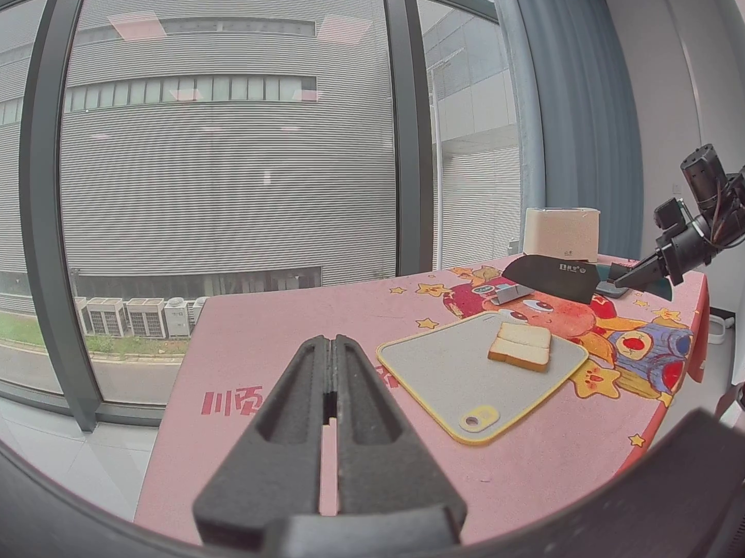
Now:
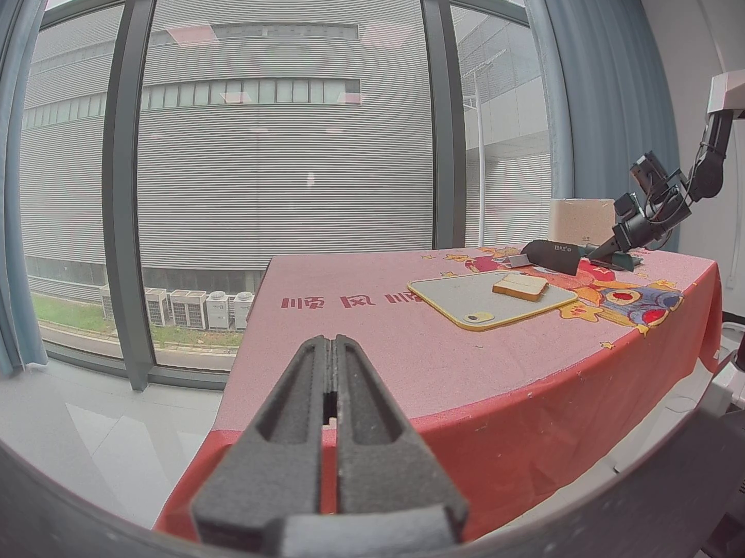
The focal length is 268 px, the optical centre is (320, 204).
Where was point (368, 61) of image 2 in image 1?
[326, 58]
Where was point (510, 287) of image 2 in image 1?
[510, 353]
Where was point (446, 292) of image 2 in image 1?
[429, 365]
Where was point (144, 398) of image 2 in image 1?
[95, 440]
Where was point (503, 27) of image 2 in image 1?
[463, 24]
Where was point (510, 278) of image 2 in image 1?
[507, 332]
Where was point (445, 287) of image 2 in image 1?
[427, 353]
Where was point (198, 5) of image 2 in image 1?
out of view
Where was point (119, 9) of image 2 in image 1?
out of view
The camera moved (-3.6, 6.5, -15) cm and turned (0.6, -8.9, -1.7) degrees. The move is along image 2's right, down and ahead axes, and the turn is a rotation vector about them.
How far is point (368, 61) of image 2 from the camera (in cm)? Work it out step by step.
In image 1: (326, 58)
Lens distortion: too large to triangulate
Estimated depth ≈ 117.2 cm
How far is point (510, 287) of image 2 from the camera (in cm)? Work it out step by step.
In image 1: (510, 353)
Lens distortion: too large to triangulate
Estimated depth ≈ 37.9 cm
